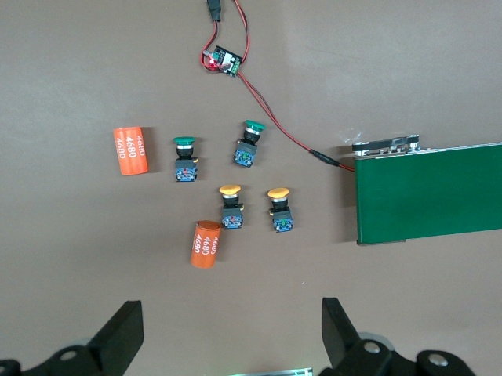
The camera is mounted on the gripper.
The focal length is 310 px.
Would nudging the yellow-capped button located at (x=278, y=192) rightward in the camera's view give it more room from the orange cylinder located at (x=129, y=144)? yes
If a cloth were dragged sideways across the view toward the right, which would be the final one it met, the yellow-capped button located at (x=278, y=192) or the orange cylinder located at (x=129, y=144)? the yellow-capped button
